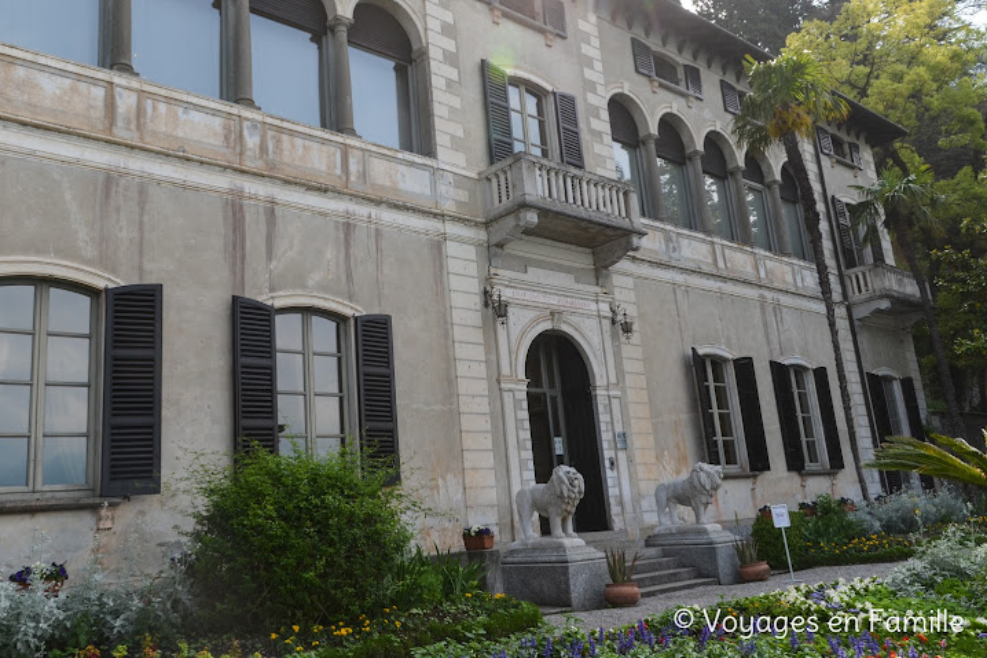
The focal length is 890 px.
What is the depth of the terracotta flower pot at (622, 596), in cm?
984.4
